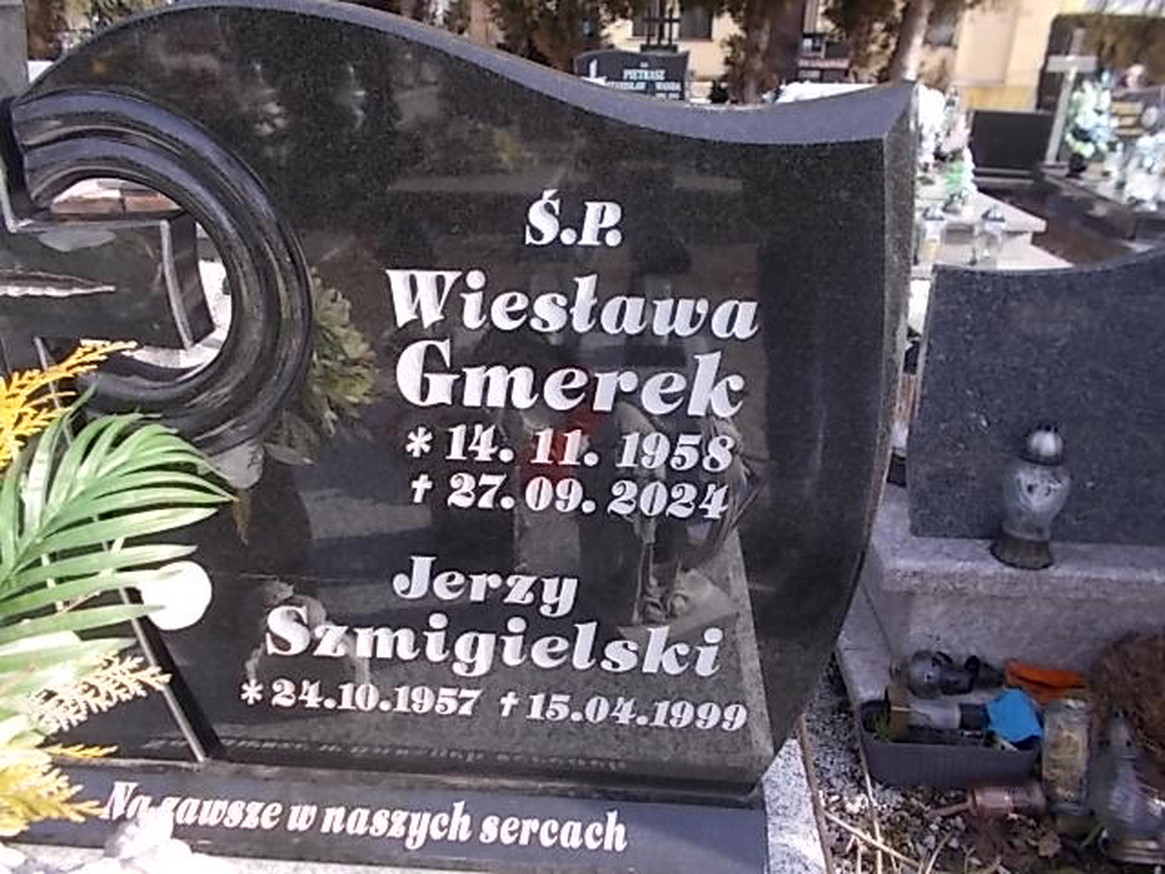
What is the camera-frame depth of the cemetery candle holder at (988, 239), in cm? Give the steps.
Opposite edges: (994, 204), (984, 267)
Real size across the view ≈ 27.1 cm
Apparent size = √((994 - 984)² + (267 - 204)²) = 64 px
Focal length ≈ 880 px
Depth = focal length · real size / apparent size = 880 · 27.1 / 64 = 372.6 cm
